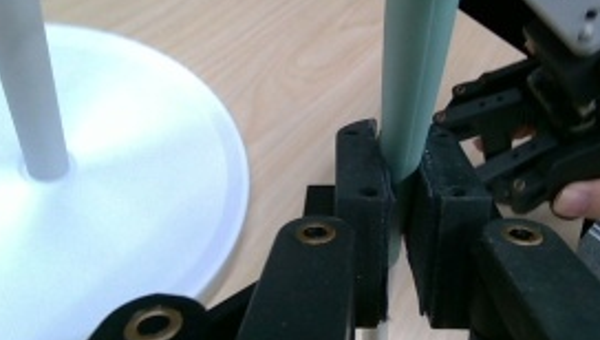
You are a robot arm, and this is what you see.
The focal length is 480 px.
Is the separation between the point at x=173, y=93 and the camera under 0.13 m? no
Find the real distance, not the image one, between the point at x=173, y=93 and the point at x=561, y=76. 22.5 cm
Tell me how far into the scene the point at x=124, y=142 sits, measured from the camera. 28.5 cm
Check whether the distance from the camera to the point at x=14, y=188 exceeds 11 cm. yes
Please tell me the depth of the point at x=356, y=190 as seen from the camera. 8.3 cm
